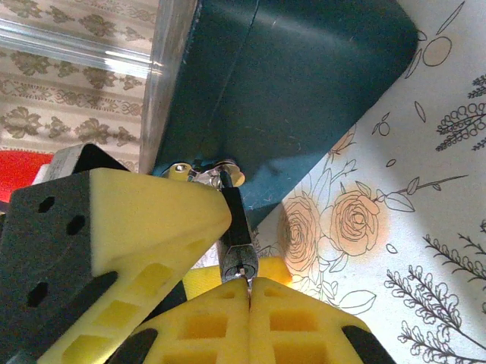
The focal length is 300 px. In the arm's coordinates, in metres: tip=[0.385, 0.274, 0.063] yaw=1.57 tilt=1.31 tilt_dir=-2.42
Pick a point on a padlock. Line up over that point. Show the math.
Padlock: at (237, 244)
Where the gripper would land: (248, 294)
Offset right in the image ≈ -0.002 m
Offset up in the image ≈ 0.016 m
Image right, in the arm's axes = (cos(yaw), sin(yaw)) = (cos(1.57), sin(1.57)) = (0.001, 1.000)
Image up, in the arm's axes = (-sin(yaw), cos(yaw)) = (-1.000, 0.001)
Move = offset right × image right + offset up × image up = -0.002 × (0.001, 1.000) + 0.016 × (-1.000, 0.001) = (-0.016, -0.002) m
New position = tip + move = (0.385, 0.274) + (-0.016, -0.002) = (0.369, 0.272) m
Distance to move = √((-0.016)² + (-0.002)²) = 0.016 m
Lined up before moving (within 0.02 m)? 0.016 < 0.02, so yes
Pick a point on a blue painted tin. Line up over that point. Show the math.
Blue painted tin: at (292, 83)
Where the gripper would land: (248, 294)
Offset right in the image ≈ 0.024 m
Offset up in the image ≈ 0.065 m
Image right, in the arm's axes = (cos(yaw), sin(yaw)) = (cos(1.57), sin(1.57)) = (0.001, 1.000)
Image up, in the arm's axes = (-sin(yaw), cos(yaw)) = (-1.000, 0.001)
Move = offset right × image right + offset up × image up = 0.024 × (0.001, 1.000) + 0.065 × (-1.000, 0.001) = (-0.065, 0.024) m
New position = tip + move = (0.385, 0.274) + (-0.065, 0.024) = (0.320, 0.298) m
Distance to move = √((-0.065)² + 0.024²) = 0.069 m
Lined up before moving (within 0.02 m)? 0.069 ≥ 0.02, so no
